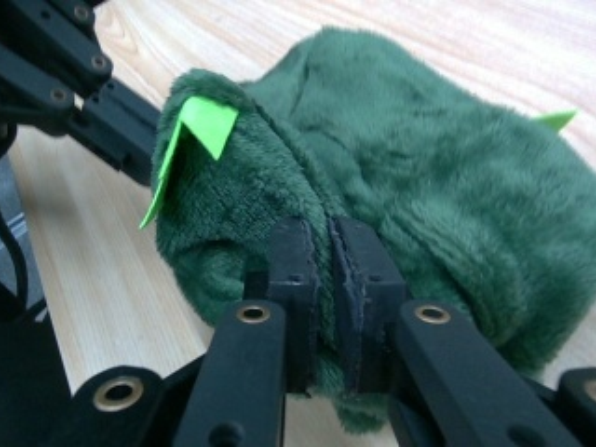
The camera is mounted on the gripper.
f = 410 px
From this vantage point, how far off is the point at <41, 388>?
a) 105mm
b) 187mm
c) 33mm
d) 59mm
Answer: b) 187mm
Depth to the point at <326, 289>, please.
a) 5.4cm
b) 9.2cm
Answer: b) 9.2cm
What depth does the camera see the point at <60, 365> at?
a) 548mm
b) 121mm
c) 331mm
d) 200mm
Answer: d) 200mm
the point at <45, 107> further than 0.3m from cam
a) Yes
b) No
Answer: b) No
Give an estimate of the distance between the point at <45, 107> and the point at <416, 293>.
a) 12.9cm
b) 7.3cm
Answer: a) 12.9cm
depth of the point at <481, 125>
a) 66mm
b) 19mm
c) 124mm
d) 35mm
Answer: c) 124mm
